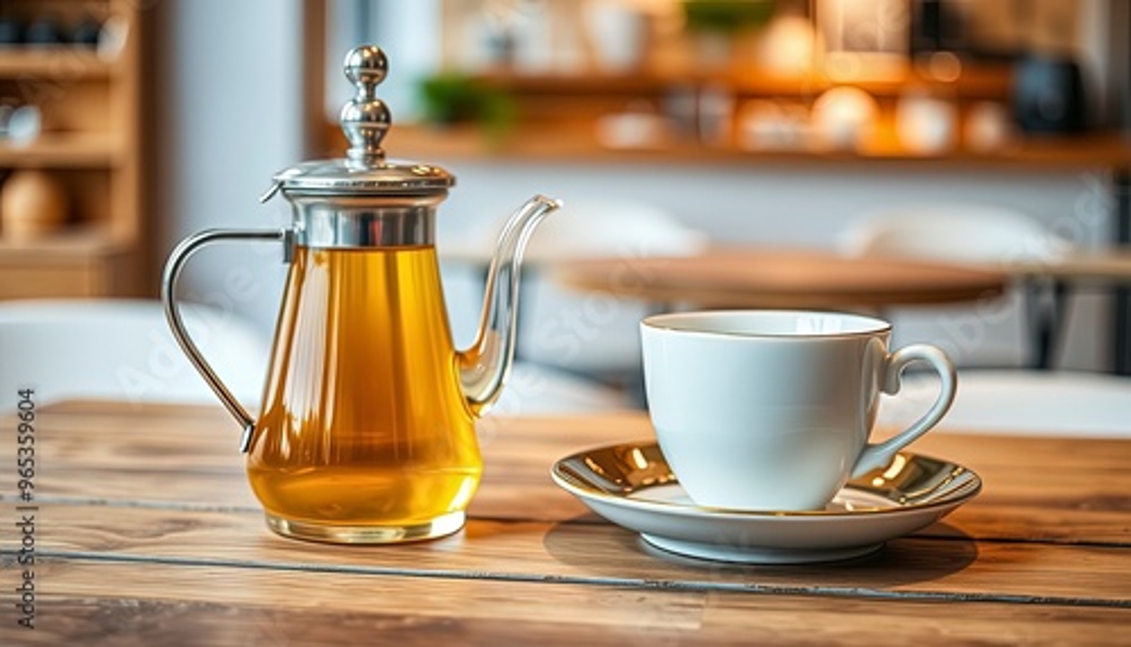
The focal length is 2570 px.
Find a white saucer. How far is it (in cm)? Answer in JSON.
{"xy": [761, 532], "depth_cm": 95.1}
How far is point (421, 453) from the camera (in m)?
0.994
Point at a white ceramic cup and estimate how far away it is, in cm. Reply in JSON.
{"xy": [776, 401], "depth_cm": 96.1}
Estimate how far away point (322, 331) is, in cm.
99.5
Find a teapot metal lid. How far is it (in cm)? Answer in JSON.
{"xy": [363, 145], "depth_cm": 99.9}
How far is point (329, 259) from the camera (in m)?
1.001
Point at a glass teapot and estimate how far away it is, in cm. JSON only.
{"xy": [369, 344], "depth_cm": 99.4}
